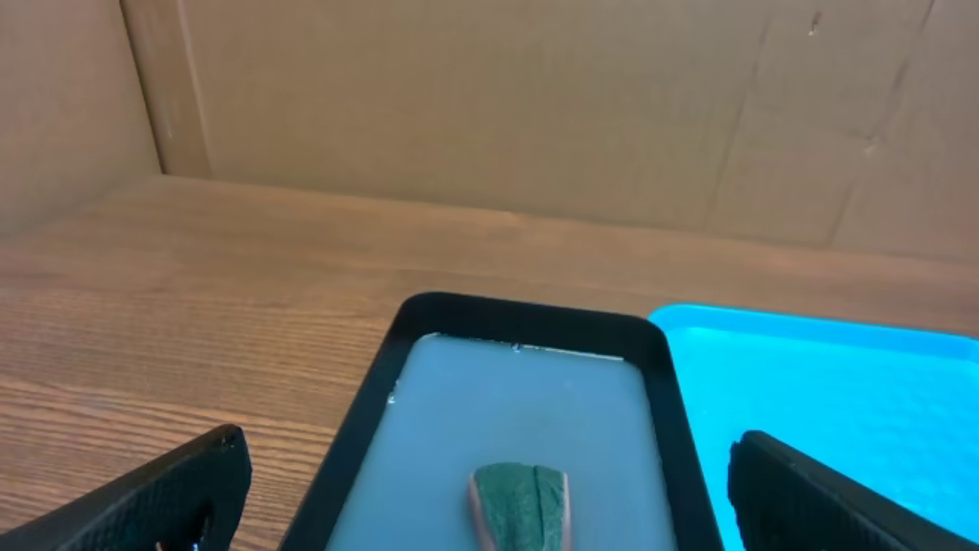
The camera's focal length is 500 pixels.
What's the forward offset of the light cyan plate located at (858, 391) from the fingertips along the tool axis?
0.219 metres
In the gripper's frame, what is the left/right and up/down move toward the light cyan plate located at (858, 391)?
0.271 metres right and 0.163 metres down
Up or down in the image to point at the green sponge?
Down
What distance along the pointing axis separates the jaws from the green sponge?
0.103 metres
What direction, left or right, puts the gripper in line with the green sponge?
Right
